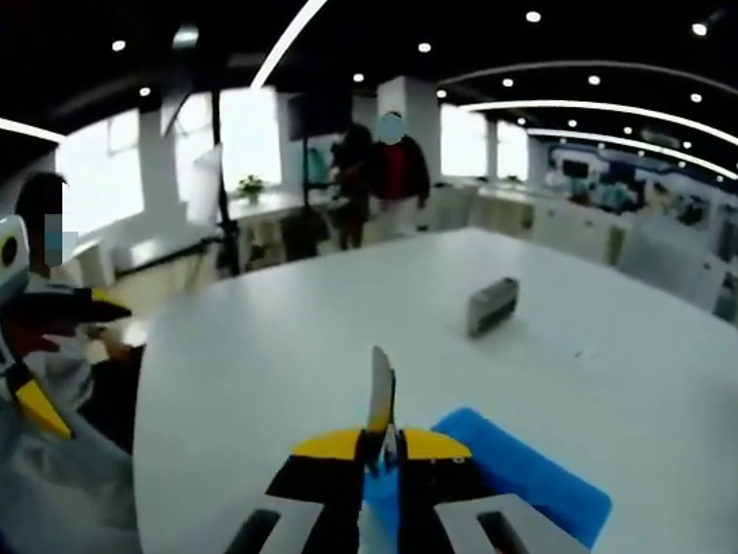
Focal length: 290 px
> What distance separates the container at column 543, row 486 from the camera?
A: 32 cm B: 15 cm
B
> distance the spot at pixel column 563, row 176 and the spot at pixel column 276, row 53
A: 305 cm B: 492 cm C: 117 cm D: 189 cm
B
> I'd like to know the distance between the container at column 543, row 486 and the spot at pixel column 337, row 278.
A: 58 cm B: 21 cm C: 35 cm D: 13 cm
A
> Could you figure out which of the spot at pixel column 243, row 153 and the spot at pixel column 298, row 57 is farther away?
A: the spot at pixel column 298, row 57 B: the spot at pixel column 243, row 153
B
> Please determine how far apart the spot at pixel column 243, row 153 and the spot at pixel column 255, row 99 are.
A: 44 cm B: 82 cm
B
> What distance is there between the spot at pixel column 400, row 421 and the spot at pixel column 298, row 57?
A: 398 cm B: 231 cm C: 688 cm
A
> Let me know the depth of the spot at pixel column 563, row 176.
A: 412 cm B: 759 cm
A
